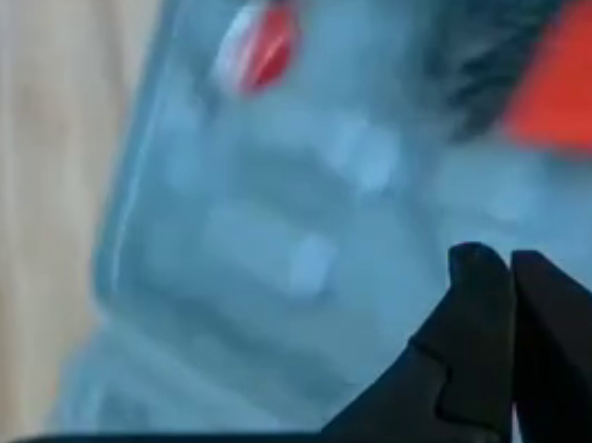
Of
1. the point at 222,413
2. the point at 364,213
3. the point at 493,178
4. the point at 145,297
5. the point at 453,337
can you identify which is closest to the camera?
the point at 453,337

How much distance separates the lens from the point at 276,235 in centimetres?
21.8

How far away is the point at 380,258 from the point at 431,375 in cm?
12.3

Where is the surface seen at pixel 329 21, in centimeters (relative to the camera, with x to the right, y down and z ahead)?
(1.0, -5.9, 21.1)

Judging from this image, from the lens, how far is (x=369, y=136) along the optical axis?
195 mm

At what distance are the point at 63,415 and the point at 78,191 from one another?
8.4 centimetres

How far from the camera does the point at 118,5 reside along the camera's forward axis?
0.304m

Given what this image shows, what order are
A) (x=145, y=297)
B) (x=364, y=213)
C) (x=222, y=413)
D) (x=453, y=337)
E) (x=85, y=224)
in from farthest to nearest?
(x=85, y=224), (x=145, y=297), (x=222, y=413), (x=364, y=213), (x=453, y=337)

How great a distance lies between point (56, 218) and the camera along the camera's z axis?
317mm

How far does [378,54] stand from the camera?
0.643 ft

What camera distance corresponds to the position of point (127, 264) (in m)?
0.272

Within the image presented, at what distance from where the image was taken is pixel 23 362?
1.062 ft

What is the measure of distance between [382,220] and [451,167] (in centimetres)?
2.5

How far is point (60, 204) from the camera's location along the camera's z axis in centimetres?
31.6

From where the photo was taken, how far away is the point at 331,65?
0.684 ft

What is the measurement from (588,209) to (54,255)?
230 mm

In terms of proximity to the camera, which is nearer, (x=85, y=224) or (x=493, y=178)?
(x=493, y=178)

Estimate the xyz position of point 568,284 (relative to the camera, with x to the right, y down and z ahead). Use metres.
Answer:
(0.034, 0.008, 0.087)

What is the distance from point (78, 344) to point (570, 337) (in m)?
0.249

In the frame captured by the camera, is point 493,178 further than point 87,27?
No

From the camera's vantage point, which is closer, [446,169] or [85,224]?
[446,169]

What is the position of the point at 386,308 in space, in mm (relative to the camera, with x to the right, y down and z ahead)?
(24, 22, 186)

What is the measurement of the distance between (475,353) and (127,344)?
0.693ft
